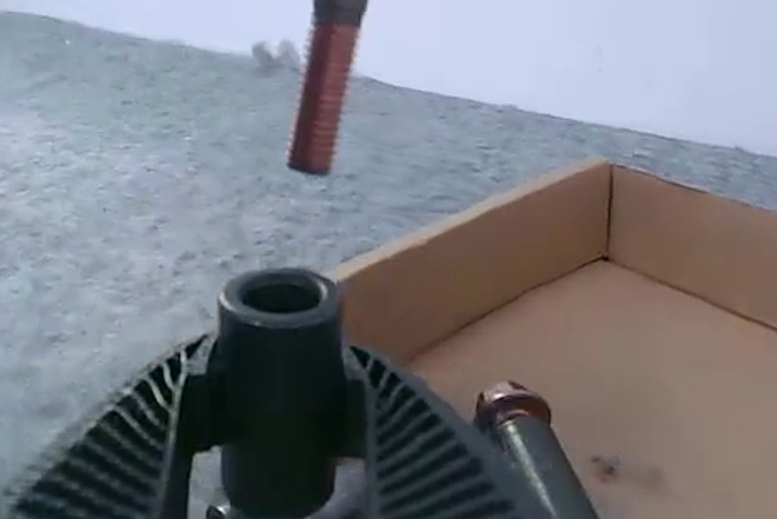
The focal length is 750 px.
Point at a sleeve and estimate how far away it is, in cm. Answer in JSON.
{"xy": [279, 382], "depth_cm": 11.0}
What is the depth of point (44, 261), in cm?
30.7
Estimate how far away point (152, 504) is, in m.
0.086
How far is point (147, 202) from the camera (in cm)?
36.0
